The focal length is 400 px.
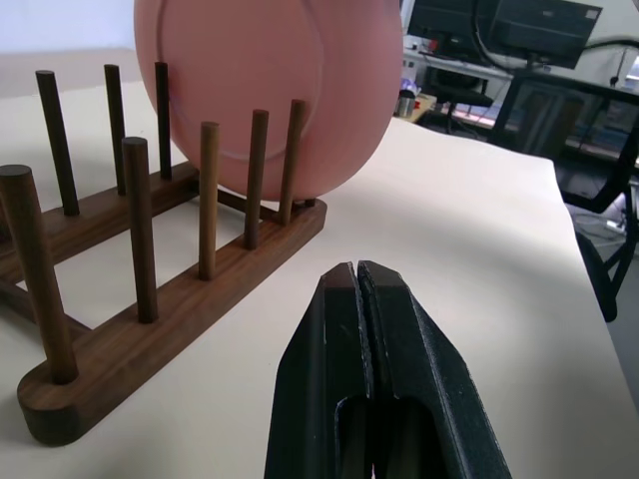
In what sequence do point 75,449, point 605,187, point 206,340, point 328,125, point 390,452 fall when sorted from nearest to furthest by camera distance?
point 390,452, point 75,449, point 206,340, point 328,125, point 605,187

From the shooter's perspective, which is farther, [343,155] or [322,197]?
[322,197]

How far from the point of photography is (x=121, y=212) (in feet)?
0.805

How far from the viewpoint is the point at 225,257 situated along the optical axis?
216 millimetres

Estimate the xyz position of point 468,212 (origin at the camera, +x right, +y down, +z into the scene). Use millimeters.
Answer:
(145, -29, 379)

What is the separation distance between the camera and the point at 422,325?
73 mm

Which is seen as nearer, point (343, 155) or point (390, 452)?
point (390, 452)

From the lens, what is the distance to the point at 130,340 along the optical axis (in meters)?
0.156

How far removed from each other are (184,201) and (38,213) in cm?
19.3

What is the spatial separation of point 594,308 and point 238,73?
28.6 cm

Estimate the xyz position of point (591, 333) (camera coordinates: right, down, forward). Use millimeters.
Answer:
(173, 58, 246)

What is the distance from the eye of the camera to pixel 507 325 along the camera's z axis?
0.236m

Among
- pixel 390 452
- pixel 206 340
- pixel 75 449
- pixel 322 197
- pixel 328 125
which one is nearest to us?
pixel 390 452

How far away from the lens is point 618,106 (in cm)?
113.0

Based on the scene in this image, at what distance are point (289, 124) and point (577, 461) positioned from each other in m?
0.218

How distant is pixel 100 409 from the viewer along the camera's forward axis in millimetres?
140

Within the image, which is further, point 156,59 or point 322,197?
point 322,197

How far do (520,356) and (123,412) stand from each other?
0.644 ft

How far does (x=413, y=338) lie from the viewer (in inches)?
2.72

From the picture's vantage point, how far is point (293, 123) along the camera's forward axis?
22.6 centimetres

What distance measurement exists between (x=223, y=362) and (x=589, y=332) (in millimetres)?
226

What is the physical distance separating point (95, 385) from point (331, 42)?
188 millimetres

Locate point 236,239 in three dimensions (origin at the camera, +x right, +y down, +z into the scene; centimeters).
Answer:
(-4.8, -0.1, 23.3)
